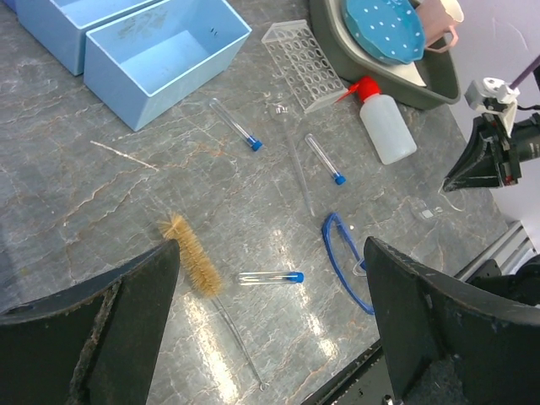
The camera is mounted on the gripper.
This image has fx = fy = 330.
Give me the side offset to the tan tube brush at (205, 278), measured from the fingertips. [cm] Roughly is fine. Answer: 7 cm left.
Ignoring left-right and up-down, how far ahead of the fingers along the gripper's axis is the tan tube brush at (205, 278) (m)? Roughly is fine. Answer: About 0.07 m.
